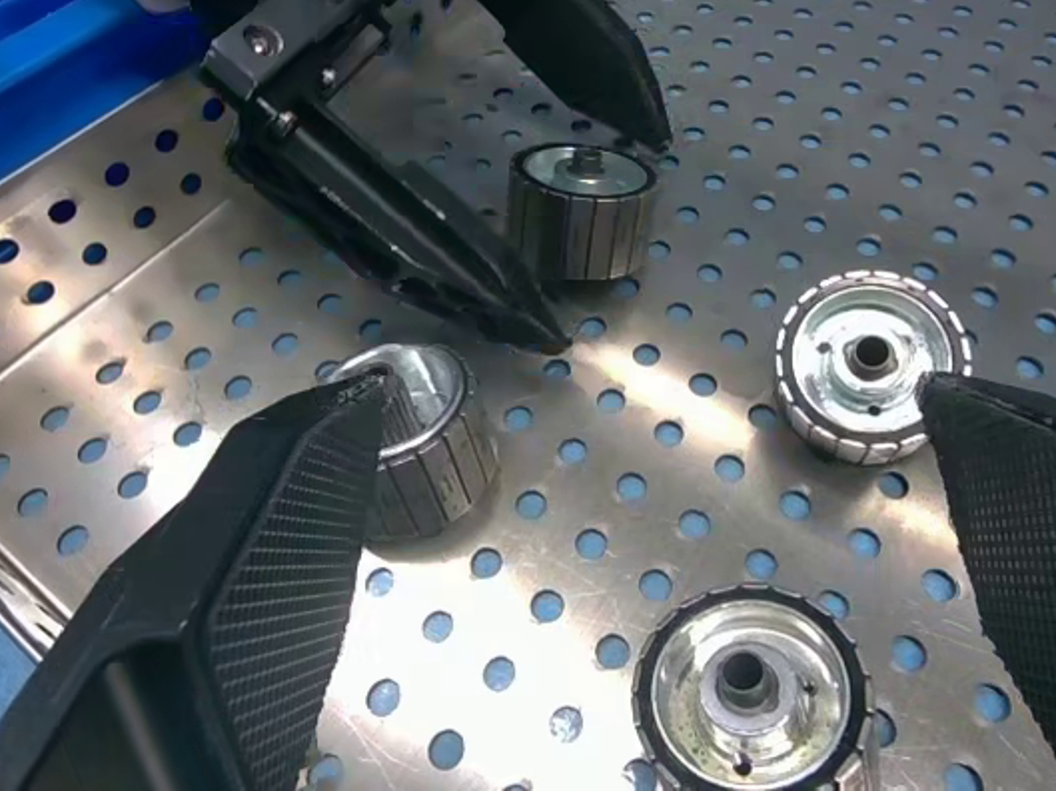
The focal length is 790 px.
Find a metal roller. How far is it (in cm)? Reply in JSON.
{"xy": [579, 210], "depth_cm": 18.9}
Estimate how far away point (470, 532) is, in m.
0.176
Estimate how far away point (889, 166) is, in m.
0.242
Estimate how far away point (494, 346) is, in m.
0.205
